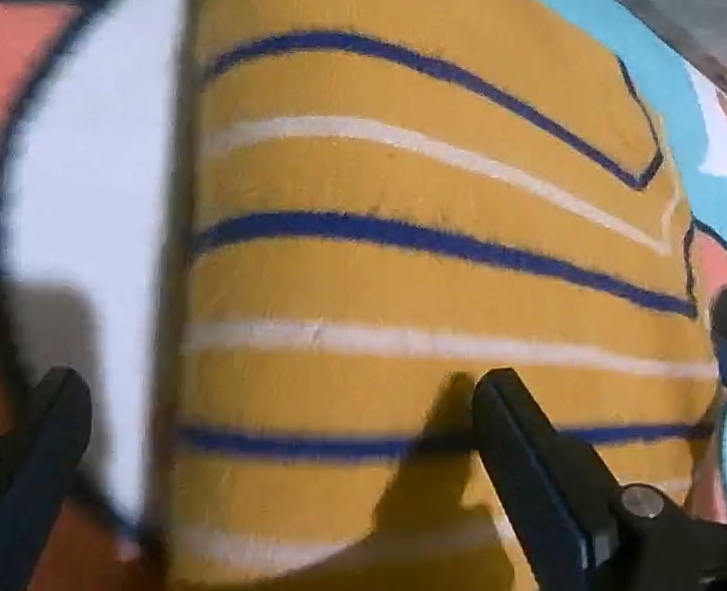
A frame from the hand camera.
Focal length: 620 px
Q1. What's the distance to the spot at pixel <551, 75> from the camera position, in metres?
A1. 0.176 m

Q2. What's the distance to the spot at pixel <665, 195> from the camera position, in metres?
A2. 0.212 m

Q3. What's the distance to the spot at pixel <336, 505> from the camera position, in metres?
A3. 0.110 m

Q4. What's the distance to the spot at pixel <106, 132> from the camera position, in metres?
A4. 0.145 m

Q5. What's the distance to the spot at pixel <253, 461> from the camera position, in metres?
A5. 0.110 m

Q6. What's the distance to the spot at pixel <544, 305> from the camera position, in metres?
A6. 0.145 m

